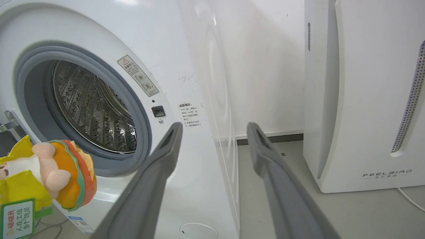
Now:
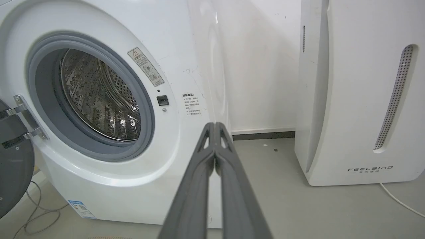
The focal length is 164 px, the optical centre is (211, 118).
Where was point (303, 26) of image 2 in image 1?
[308, 23]
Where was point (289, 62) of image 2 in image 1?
[293, 62]
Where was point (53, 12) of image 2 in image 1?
[37, 21]
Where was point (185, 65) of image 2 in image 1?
[180, 72]
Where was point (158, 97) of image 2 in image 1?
[153, 108]
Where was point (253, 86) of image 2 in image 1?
[256, 89]
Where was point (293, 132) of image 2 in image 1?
[301, 134]
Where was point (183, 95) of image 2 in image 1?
[180, 106]
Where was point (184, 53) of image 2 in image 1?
[179, 59]
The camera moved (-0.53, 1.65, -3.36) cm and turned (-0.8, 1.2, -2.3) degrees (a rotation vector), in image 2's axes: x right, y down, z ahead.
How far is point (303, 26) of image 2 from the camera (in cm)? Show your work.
Match in image 1: (308, 23)
Lens distortion: small
With the camera's turn undone = (308, 23) rotated by (0.8, -1.2, 2.3) degrees = (308, 25)
Parallax in x = 308 - 303 = 5 px, too small to triangulate
Estimated depth: about 50.0 cm
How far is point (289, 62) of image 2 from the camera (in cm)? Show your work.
Match in image 1: (293, 62)
Lens distortion: small
With the camera's turn undone = (293, 62) rotated by (0.8, -1.2, 2.3) degrees = (291, 63)
Parallax in x = 291 - 289 = 2 px, too small to triangulate
Estimated depth: about 72.7 cm
